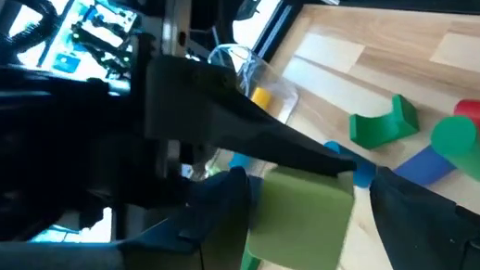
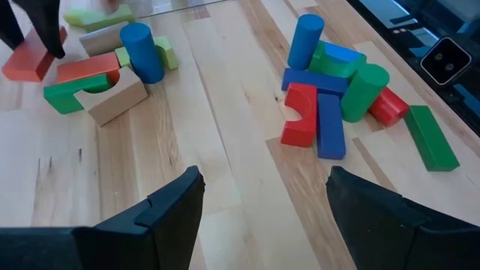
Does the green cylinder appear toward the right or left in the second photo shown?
right
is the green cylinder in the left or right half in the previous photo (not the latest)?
right
